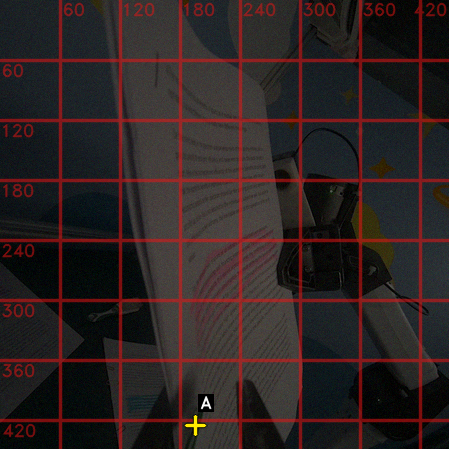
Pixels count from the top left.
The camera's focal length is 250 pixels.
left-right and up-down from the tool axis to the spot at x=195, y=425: left 0.2 inches; down 0.7 inches
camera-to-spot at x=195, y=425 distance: 4.0 inches
